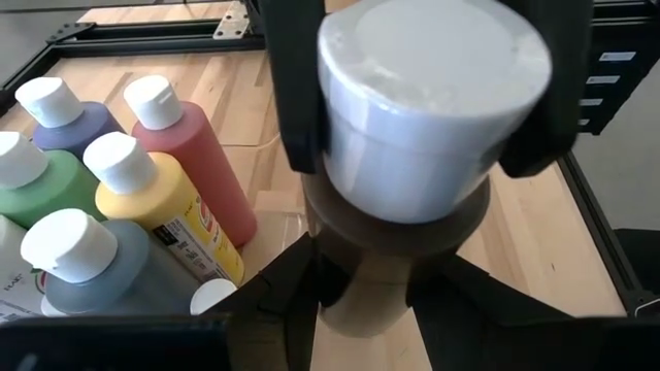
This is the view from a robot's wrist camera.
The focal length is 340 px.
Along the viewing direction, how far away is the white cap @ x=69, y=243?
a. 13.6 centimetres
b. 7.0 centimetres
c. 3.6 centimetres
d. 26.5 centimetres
a
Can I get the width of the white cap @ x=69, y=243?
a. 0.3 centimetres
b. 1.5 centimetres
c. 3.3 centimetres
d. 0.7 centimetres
c
